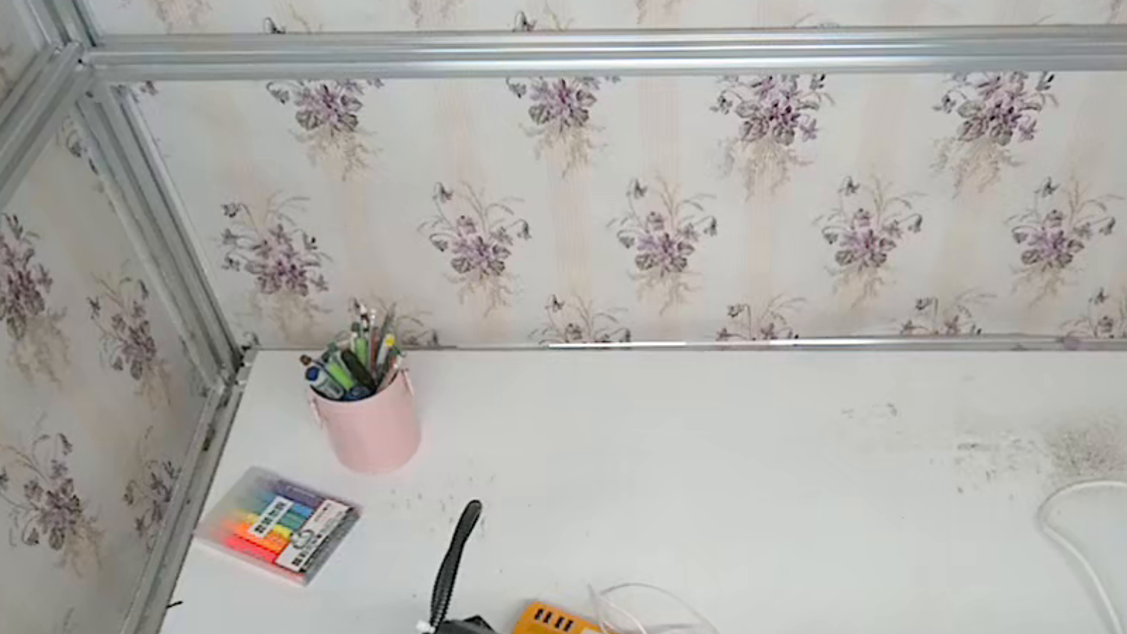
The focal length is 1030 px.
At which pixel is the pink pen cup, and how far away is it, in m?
(381, 434), 1.062 m
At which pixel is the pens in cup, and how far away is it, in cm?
(352, 372), 102.2 cm
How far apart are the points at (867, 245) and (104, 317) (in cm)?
80.6
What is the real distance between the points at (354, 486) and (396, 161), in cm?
34.4
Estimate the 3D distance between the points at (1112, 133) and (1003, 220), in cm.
14.1
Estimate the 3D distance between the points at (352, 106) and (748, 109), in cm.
39.6
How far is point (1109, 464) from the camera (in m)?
1.116
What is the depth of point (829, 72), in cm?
102.0
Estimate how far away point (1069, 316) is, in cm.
125.2
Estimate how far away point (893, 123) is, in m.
1.063
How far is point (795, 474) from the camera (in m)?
1.104
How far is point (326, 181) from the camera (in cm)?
107.8
